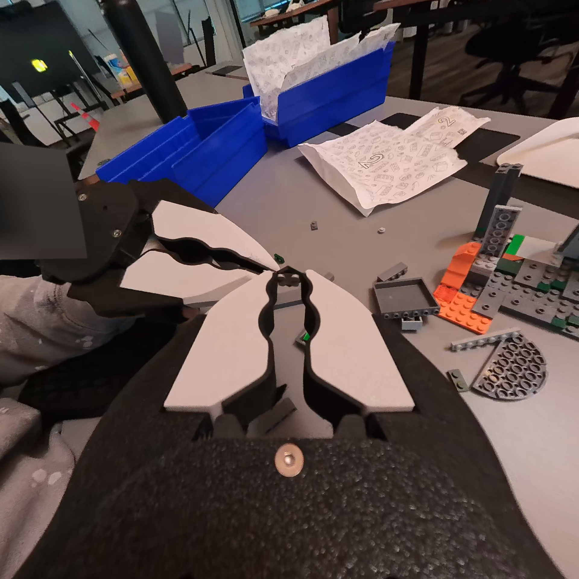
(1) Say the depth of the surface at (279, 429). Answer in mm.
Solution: 196
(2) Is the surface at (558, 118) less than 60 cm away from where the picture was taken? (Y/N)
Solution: N
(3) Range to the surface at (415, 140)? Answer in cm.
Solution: 40
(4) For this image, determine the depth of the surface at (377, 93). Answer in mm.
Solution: 555
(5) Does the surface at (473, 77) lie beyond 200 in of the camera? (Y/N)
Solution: N
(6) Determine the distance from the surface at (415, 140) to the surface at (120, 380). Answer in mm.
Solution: 527
